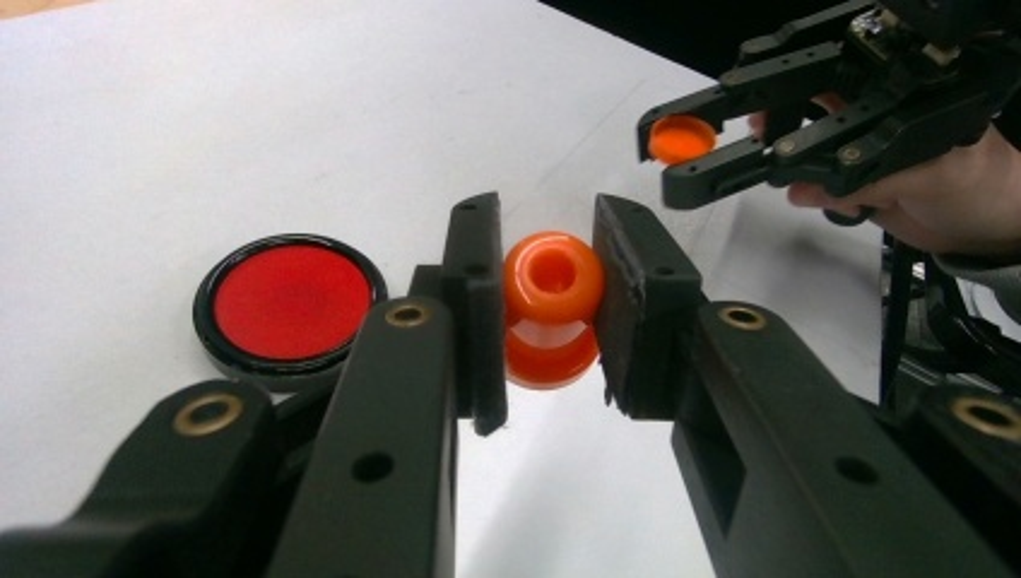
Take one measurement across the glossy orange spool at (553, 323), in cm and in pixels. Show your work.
Real size ≈ 3.1 cm
Edge pixels: (553, 232), (553, 386)
Size in pixels = 386 − 232 = 154 px
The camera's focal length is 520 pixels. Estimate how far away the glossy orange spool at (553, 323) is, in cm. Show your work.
Distance = focal length × real size / size in pixels = 520 × 3.1 / 154 = 10.5 cm
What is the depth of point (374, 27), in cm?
37.7
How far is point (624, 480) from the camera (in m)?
0.191
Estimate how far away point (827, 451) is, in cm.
5.3
